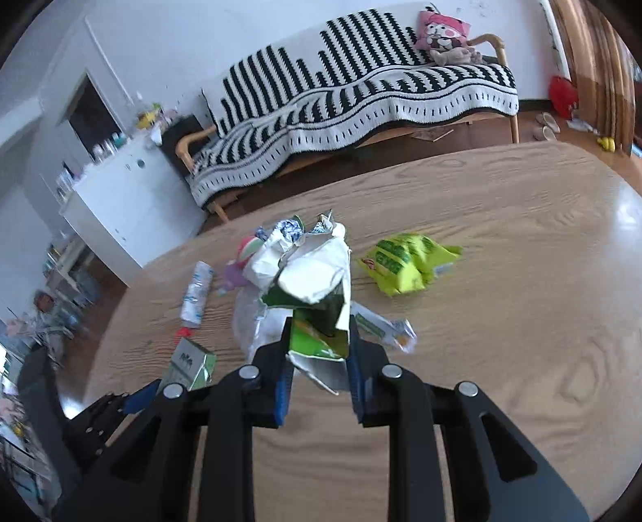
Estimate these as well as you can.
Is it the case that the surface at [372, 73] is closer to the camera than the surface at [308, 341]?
no

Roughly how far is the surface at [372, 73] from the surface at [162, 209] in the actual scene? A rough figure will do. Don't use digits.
one thousand four hundred ninety-nine millimetres

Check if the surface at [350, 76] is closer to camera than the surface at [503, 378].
no

